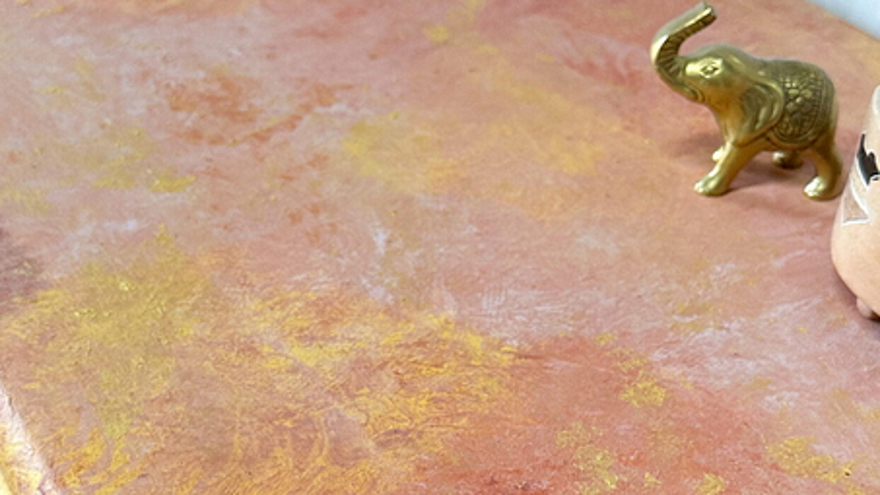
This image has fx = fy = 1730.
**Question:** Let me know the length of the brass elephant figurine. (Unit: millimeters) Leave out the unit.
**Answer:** 85

